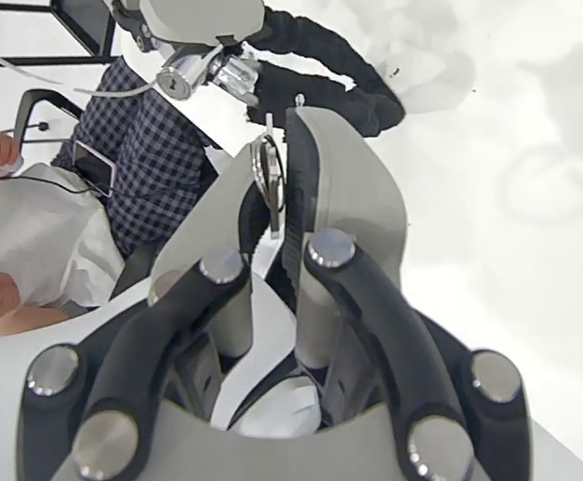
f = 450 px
So how far away from us is point (419, 58) in this picture?
394 mm.

I'm trying to tell which is farther from the camera, point (536, 384) or point (238, 220).
Point (536, 384).

Where along the depth axis is point (52, 68), counting from the camera?
2293 mm.

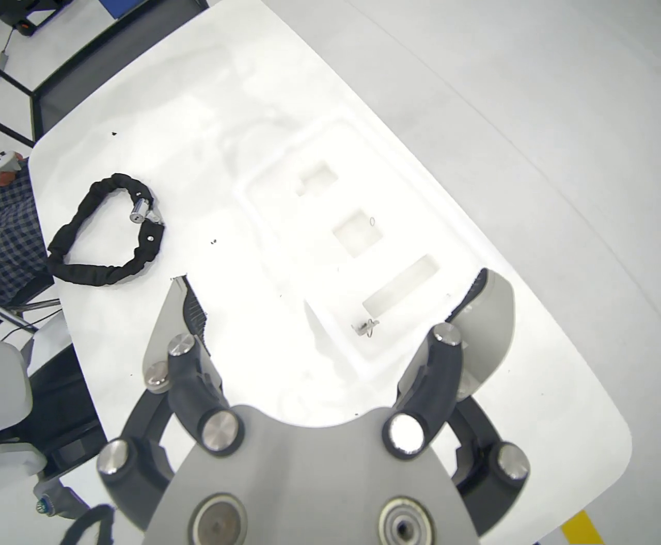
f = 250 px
So how far away from us is point (577, 133) in this picture?
882 mm.

I'm trying to tell which is farther from the camera, point (357, 170) or point (442, 134).
Point (442, 134).

Where along the depth axis is point (50, 295), counting from the camera?
698 mm.

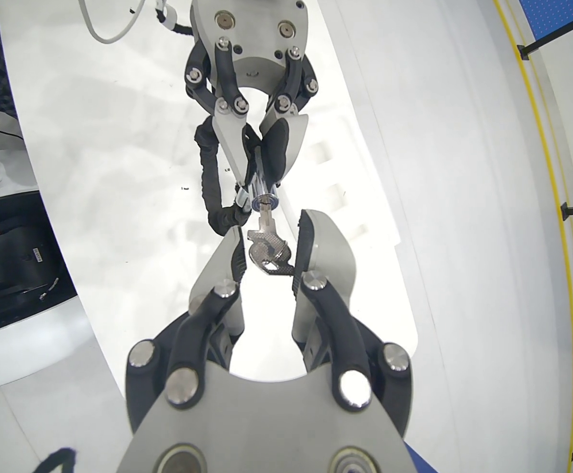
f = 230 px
So how far away from us is point (420, 428) in this picture?
1366 mm.

I'm trying to tell which is farther from the camera, point (506, 40) or point (331, 311).
Point (506, 40).

Where along the depth axis is point (447, 25), counting from the camera?
1439 mm.

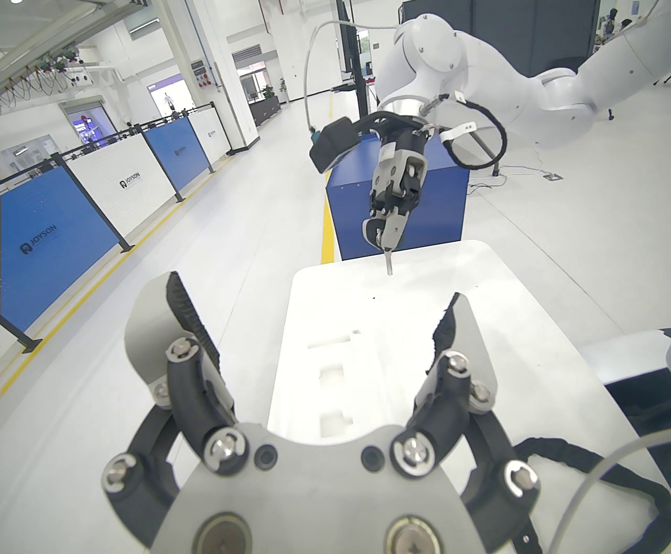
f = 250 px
So how far away from us is point (241, 179) in this picture?
4077 mm.

I'm trying to tell which is farther from the camera, point (49, 187) or point (510, 347).
Point (49, 187).

Where along the depth axis is point (453, 189), counting from the camera?
709 mm.

